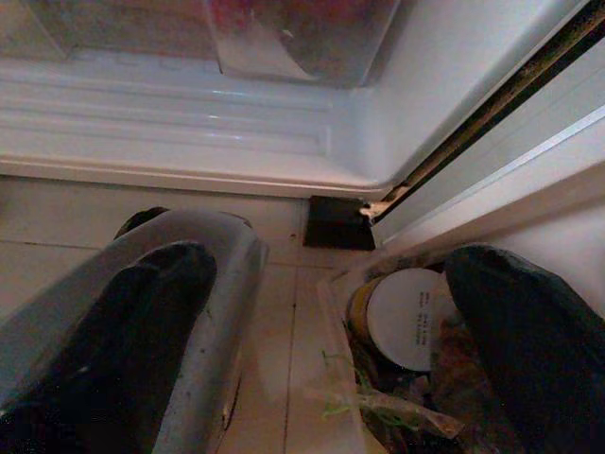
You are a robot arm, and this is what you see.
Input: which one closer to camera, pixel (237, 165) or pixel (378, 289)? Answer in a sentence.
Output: Comparing pixel (237, 165) and pixel (378, 289), the smaller distance from the camera belongs to pixel (378, 289).
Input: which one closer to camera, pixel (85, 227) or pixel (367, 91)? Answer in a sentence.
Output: Comparing pixel (85, 227) and pixel (367, 91), the smaller distance from the camera belongs to pixel (367, 91).
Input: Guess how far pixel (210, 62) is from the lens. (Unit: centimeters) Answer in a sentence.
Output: The distance from the camera to pixel (210, 62) is 40.2 cm.
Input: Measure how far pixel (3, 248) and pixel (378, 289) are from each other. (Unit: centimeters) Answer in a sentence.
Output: Measured in 3D, the distance from pixel (3, 248) to pixel (378, 289) is 45.2 cm.
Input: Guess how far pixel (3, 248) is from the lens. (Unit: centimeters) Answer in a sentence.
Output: The photo places pixel (3, 248) at a depth of 45.9 cm.
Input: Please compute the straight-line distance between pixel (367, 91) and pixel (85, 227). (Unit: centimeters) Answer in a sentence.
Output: The actual distance between pixel (367, 91) and pixel (85, 227) is close to 36.4 cm.
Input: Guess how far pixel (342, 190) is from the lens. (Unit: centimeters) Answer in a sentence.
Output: The distance from the camera to pixel (342, 190) comes out to 44.3 cm.
